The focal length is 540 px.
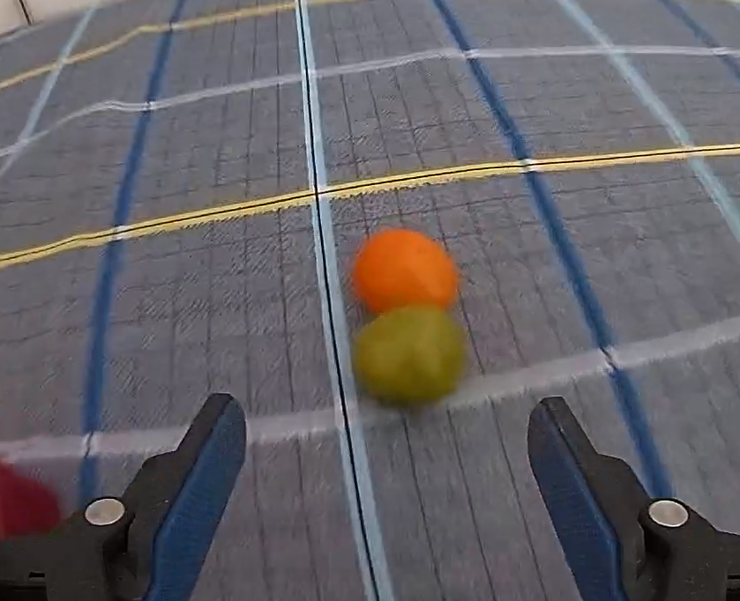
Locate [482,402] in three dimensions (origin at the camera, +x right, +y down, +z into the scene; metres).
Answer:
(0.040, 0.037, 0.192)

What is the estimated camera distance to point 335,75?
30.8cm

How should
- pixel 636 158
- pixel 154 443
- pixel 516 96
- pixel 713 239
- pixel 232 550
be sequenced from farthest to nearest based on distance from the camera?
1. pixel 516 96
2. pixel 636 158
3. pixel 713 239
4. pixel 154 443
5. pixel 232 550

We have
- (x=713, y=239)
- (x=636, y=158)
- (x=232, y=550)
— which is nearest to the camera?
(x=232, y=550)

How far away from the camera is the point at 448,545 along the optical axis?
16.4cm

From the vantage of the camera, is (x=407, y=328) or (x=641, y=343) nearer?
(x=407, y=328)

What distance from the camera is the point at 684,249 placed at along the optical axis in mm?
222

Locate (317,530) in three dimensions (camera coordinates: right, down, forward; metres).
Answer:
(-0.018, 0.078, 0.170)

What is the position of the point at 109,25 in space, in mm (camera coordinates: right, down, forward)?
(-230, -235, 387)

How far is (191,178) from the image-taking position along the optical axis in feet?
0.871

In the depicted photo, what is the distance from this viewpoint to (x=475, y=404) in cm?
19.1

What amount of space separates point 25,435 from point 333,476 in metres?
0.133

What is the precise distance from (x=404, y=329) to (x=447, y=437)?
4.4 cm

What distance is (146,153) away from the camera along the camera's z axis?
281 millimetres

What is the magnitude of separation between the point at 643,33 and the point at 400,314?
1.046 feet

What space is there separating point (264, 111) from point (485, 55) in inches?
5.68

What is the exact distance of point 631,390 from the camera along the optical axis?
0.188 metres

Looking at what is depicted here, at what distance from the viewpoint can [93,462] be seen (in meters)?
0.185

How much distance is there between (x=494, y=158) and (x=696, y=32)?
10.02 inches

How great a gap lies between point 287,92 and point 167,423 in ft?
0.666

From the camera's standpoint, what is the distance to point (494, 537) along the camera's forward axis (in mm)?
164

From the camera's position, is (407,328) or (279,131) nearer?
(407,328)

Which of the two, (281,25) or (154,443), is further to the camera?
(281,25)
